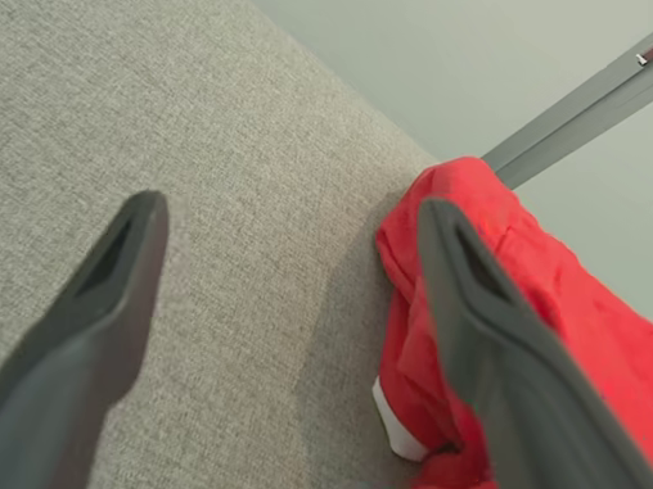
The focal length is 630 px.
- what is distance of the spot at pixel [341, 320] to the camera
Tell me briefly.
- The spot at pixel [341, 320] sits about 25.1cm away.
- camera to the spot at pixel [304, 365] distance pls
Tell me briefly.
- Depth: 22.5cm.
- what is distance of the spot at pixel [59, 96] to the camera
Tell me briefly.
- 21.0cm, roughly.
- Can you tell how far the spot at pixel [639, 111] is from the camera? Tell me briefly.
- 69.5cm.
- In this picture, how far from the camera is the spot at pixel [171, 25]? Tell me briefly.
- Maybe 28.1cm.
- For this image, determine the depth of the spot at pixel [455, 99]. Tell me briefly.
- I'd say 69.4cm.
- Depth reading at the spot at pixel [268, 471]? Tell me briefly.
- The spot at pixel [268, 471] sits about 19.5cm away.
